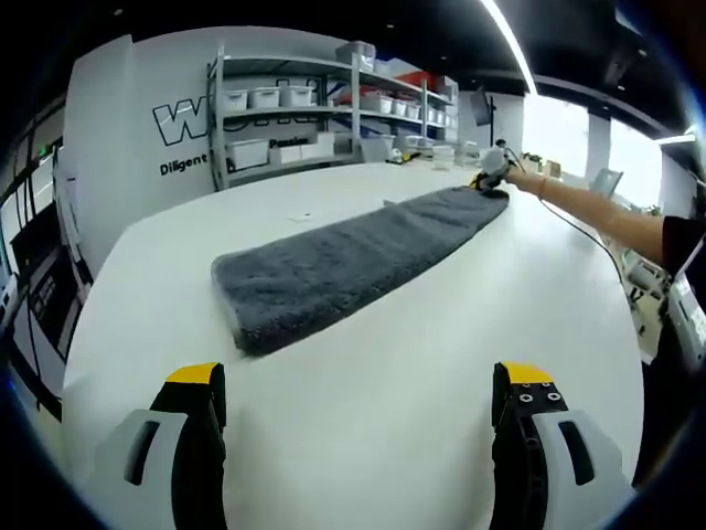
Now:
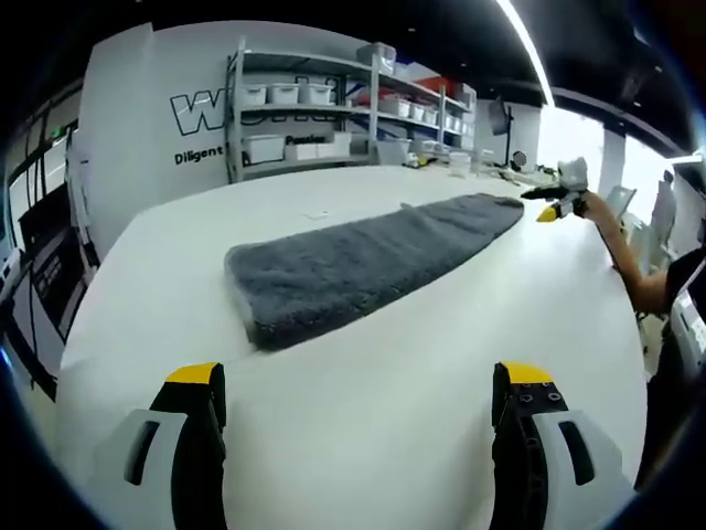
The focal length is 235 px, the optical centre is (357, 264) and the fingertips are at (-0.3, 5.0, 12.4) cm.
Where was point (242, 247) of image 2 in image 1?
[227, 256]
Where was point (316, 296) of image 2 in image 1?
[299, 300]
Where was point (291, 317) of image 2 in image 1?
[275, 322]
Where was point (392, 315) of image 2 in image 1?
[377, 313]
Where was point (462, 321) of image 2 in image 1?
[446, 316]
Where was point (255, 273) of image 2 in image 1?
[240, 281]
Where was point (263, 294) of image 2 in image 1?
[247, 301]
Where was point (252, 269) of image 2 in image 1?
[236, 278]
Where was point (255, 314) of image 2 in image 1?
[241, 321]
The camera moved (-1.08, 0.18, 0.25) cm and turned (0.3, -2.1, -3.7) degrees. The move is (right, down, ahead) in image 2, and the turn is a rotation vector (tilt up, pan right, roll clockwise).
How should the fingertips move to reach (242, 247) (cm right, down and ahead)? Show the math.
In image 1: (227, 256)
Lens distortion: too large to triangulate
Estimated depth: about 27.2 cm
Right of the camera: about -14.6 cm
Down from the camera: about -2.2 cm
Offset = (right, down, depth) - fingertips = (-14.6, -2.2, 27.2) - (-0.3, 5.0, 12.4) = (-14.3, -7.2, 14.8) cm
Between the fingers? no
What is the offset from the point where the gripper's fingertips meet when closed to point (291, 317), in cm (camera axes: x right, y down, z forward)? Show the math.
In image 1: (275, 322)
Lens distortion: too large to triangulate
Estimated depth: about 17.4 cm
Right of the camera: about -5.1 cm
Down from the camera: about 4.1 cm
Offset = (right, down, depth) - fingertips = (-5.1, 4.1, 17.4) - (-0.3, 5.0, 12.4) = (-4.8, -0.9, 5.0) cm
Between the fingers? no
